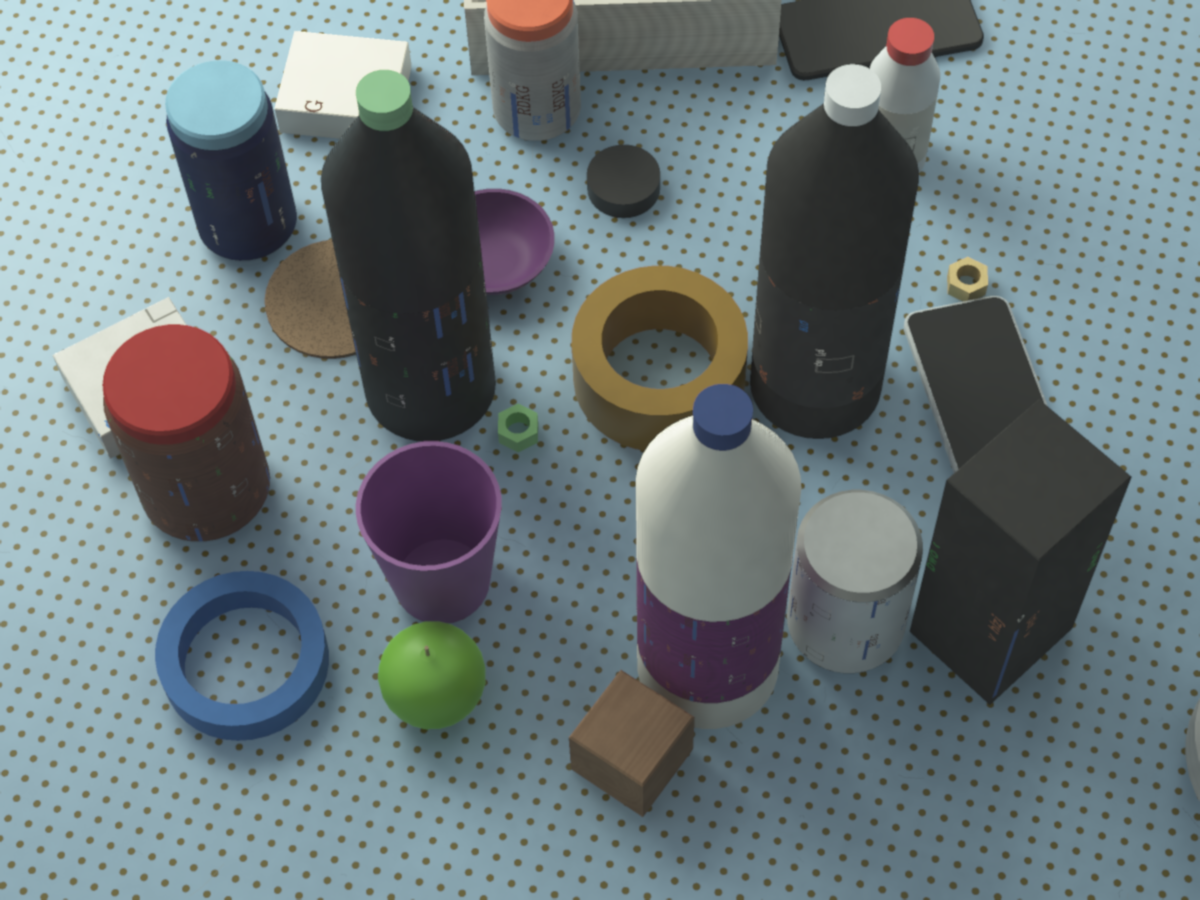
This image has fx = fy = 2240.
What does the jar near (x=231, y=160) measure across? Use feet. Answer: 0.2
